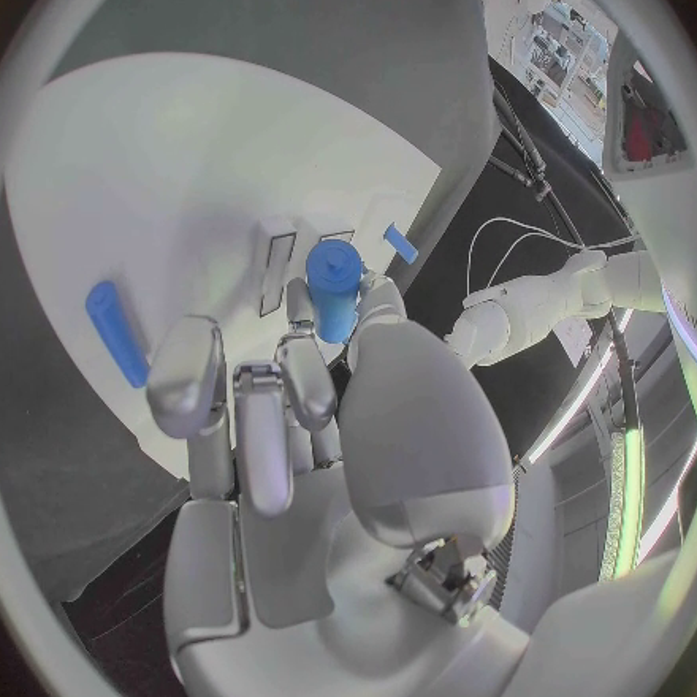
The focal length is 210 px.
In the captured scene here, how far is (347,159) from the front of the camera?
4.62 inches

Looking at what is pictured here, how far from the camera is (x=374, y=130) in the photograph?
0.114 m

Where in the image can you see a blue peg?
(116, 333)

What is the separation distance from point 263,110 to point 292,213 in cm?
5.5

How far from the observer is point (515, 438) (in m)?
0.874

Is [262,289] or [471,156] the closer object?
[262,289]

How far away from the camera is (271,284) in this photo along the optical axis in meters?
0.128

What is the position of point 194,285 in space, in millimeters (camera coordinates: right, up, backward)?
(-80, 25, -92)

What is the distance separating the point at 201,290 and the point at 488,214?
80.1cm

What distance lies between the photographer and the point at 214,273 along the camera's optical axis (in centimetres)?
9.8

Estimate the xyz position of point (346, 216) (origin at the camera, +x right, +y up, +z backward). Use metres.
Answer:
(-0.002, 0.085, -0.160)

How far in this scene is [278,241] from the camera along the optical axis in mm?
107

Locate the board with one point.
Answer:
[167,168]

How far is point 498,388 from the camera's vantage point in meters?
0.895

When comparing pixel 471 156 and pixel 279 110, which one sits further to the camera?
pixel 471 156

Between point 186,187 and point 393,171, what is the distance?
16.8 centimetres

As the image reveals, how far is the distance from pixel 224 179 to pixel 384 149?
0.122 meters

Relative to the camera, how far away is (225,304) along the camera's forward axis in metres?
0.121

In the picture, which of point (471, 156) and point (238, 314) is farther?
point (471, 156)
